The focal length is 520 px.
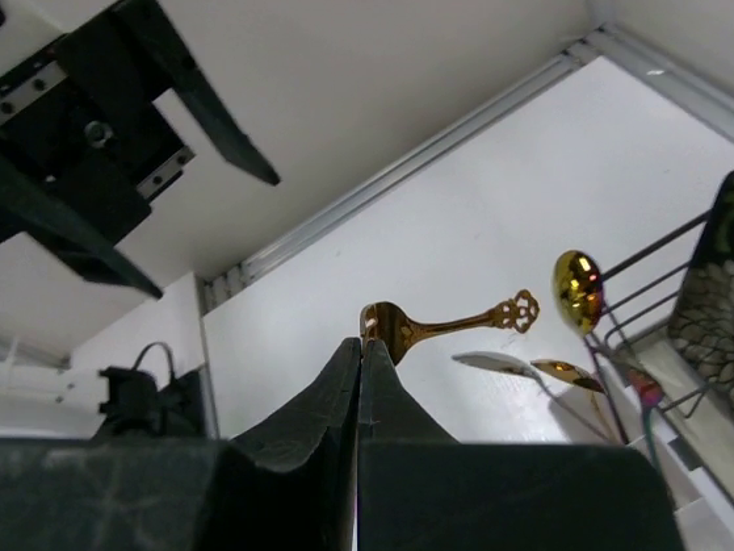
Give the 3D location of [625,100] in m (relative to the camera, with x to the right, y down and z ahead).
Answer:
(0.328, -0.222, 0.641)

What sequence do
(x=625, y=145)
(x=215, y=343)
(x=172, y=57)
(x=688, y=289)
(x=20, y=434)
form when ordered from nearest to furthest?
(x=172, y=57), (x=688, y=289), (x=20, y=434), (x=625, y=145), (x=215, y=343)

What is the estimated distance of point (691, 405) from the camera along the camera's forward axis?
39.9cm

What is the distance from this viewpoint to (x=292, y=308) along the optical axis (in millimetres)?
726

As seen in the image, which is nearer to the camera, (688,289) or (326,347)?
(688,289)

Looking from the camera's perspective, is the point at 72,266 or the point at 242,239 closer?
the point at 72,266

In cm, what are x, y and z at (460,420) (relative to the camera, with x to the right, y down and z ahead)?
(9.7, 15.0, 53.0)

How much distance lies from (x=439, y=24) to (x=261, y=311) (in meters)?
0.470

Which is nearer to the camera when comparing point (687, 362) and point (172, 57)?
point (172, 57)

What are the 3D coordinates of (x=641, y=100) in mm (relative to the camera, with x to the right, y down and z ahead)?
(342, -218, 629)

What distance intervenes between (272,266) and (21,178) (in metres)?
0.550

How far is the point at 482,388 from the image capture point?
53.6 cm

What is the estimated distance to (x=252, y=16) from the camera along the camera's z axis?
0.629 metres

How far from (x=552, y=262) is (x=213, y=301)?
52.8 cm

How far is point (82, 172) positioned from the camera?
0.965ft

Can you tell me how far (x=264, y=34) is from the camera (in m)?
0.649

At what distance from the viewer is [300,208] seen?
845 millimetres

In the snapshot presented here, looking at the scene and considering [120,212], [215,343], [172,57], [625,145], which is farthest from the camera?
[215,343]

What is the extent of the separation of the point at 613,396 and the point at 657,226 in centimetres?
26.5

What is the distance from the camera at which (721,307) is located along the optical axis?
361mm

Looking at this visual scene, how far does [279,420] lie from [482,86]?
2.598 ft

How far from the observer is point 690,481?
294 millimetres

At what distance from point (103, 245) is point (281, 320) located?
469mm
